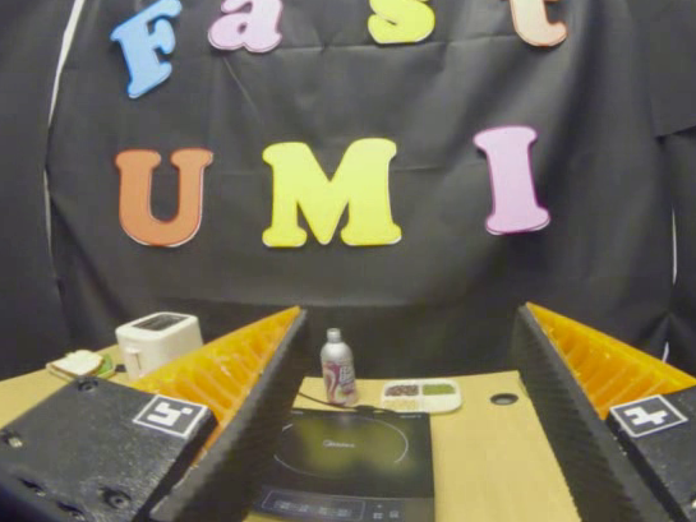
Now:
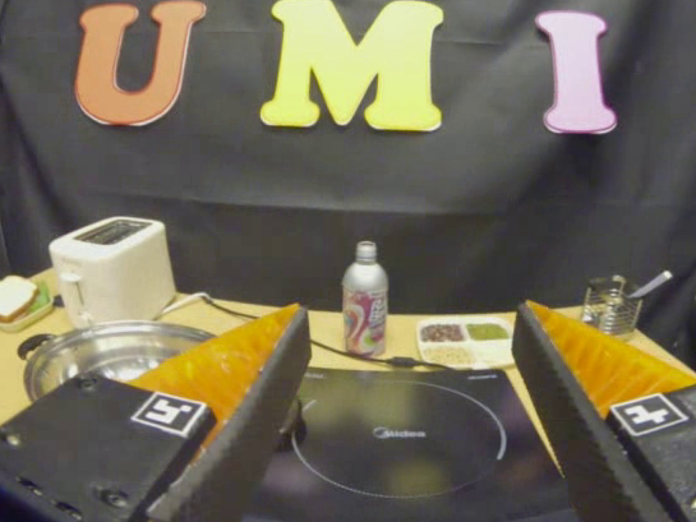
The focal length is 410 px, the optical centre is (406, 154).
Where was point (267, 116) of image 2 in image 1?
[268, 240]
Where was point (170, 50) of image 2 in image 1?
[189, 189]
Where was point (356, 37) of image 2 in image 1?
[329, 175]
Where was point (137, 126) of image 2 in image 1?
[171, 247]
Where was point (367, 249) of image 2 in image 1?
[333, 333]
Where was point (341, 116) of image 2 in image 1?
[323, 237]
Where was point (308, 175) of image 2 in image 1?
[303, 281]
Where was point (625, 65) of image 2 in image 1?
[560, 163]
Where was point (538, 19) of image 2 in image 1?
[476, 139]
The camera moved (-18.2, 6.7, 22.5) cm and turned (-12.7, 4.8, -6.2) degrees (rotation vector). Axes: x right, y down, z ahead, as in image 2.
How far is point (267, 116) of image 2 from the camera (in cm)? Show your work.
Match in image 1: (268, 240)
Lens distortion: too large to triangulate
Estimated depth ≈ 78.9 cm
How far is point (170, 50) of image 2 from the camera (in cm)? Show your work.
Match in image 1: (189, 189)
Lens distortion: too large to triangulate
Estimated depth ≈ 74.2 cm
